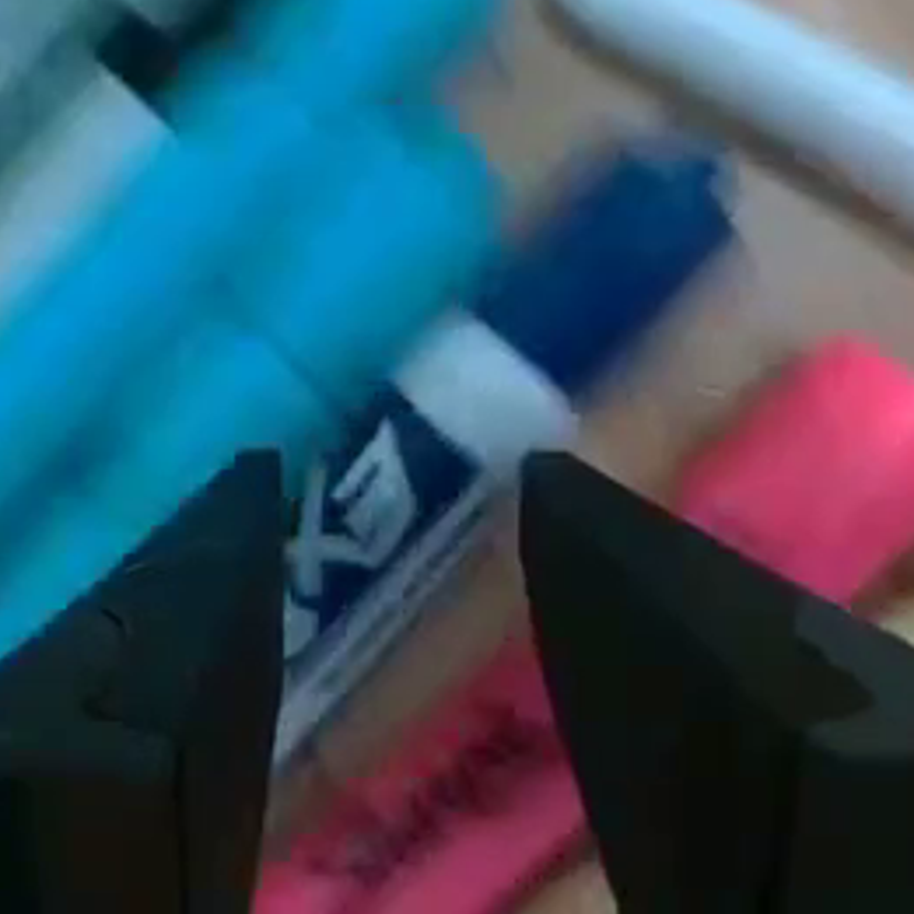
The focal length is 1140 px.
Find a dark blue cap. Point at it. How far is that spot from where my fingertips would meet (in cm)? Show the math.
Where the fingertips would meet: at (405, 485), depth ≈ 10.9 cm
Dark blue cap: at (520, 341), depth ≈ 11.2 cm
Ahead = object depth - fingertip depth = 11.2 - 10.9 = 0.3 cm
Right of the fingertips ≈ 1.2 cm
Down from the fingertips ≈ -1.4 cm
Distance = √(ahead² + right² + down²) = √(0.3² + 1.2² + (-1.4)²) = 1.9 cm
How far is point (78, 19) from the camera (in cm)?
12.3
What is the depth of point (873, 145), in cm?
11.2
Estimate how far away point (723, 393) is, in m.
0.12
